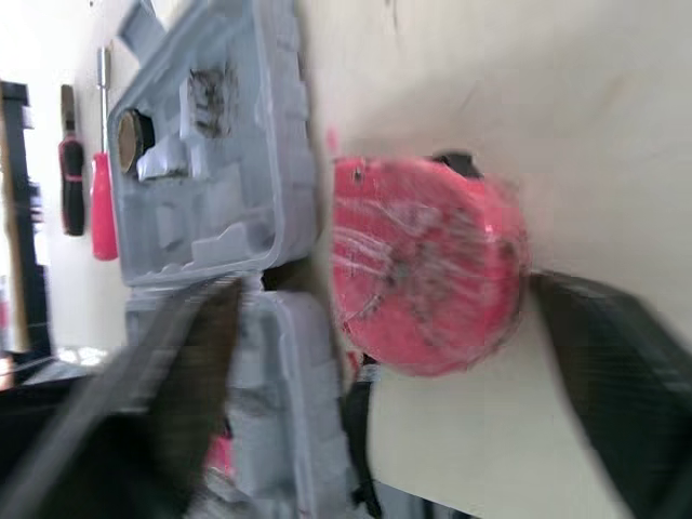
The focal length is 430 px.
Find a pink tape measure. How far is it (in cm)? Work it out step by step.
Pixel: (422, 269)
Edges: (424, 375), (433, 161)
Size in pixels = √((433 - 424)² + (375 - 161)²) = 214 px
True size ≈ 5.2 cm
Distance from the camera = focal length × true size / size in pixels = 430 × 5.2 / 214 = 10.4 cm
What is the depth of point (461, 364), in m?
0.098
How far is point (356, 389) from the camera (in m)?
0.145
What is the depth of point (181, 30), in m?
0.191
